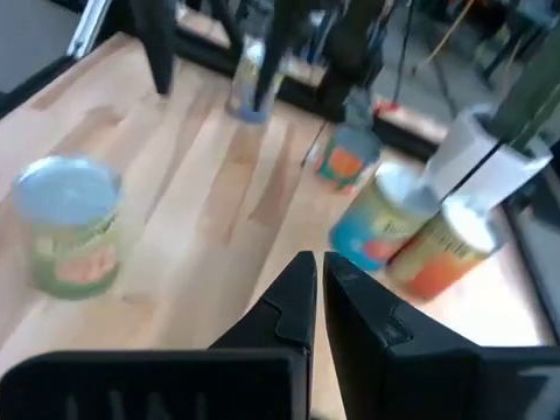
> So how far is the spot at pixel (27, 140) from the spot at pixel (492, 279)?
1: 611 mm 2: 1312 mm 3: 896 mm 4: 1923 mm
1: 611 mm
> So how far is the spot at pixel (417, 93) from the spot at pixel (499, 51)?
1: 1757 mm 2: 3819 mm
1: 1757 mm
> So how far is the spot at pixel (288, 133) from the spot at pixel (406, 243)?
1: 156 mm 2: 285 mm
2: 285 mm
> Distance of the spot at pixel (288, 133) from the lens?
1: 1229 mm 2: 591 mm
2: 591 mm
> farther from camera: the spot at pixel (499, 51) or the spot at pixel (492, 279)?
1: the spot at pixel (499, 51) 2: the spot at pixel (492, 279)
1: the spot at pixel (499, 51)
